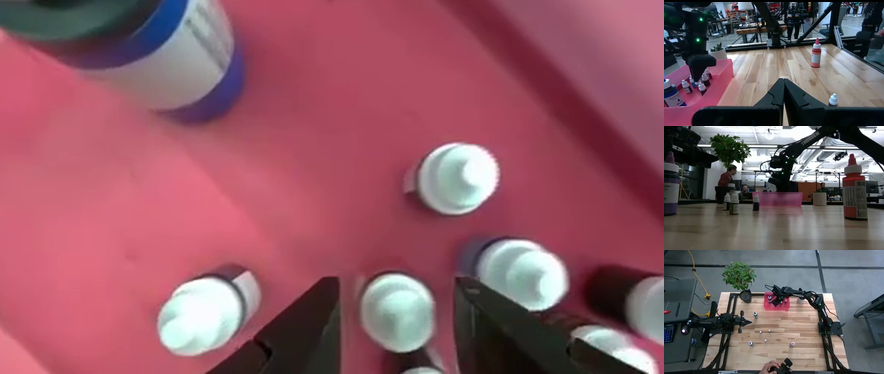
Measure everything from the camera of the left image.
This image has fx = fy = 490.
Prompt: you're the gripper. is the larger blue-bodied bottle @ (x=152, y=30) less than 40 mm from your fingertips? (yes/no)
Response: No

